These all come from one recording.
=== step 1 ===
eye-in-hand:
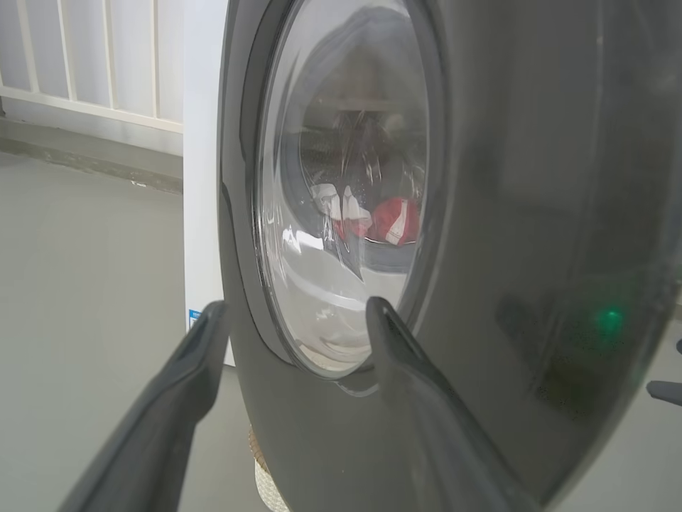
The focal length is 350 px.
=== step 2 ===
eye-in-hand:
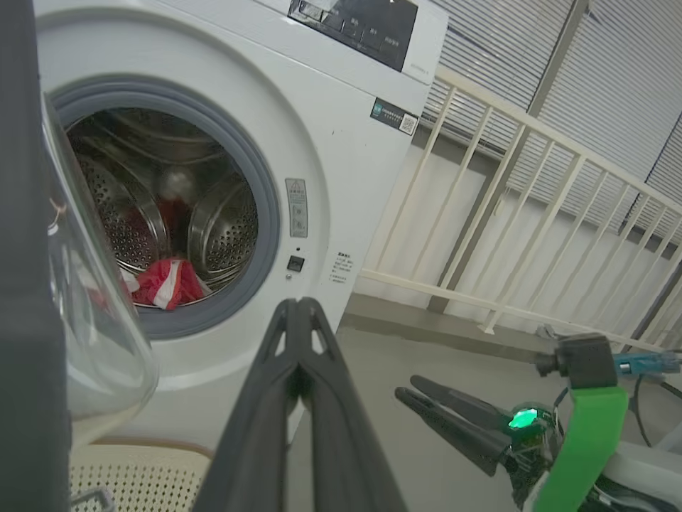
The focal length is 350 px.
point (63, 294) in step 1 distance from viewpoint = 703 mm.
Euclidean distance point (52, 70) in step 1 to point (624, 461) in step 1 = 1954 mm.
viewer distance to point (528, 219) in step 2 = 1568 mm.
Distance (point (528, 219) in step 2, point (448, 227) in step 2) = 345 mm.
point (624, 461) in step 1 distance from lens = 663 mm.
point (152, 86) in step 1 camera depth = 1111 mm.
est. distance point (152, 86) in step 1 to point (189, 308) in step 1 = 951 mm.
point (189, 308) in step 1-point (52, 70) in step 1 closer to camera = Point (189, 308) in step 1.
